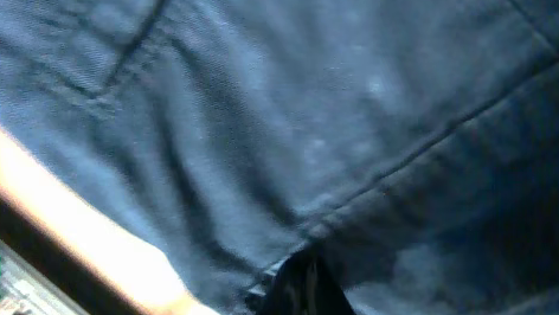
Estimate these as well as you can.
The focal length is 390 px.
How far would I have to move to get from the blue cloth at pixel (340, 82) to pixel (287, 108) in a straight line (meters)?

around 0.018 meters

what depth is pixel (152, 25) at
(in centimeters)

around 12.0 centimeters

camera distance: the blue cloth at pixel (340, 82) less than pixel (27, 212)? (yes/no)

yes

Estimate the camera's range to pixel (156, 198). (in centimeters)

around 14.5 centimeters

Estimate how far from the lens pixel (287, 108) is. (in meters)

around 0.111 meters

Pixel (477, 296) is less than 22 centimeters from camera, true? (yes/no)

yes

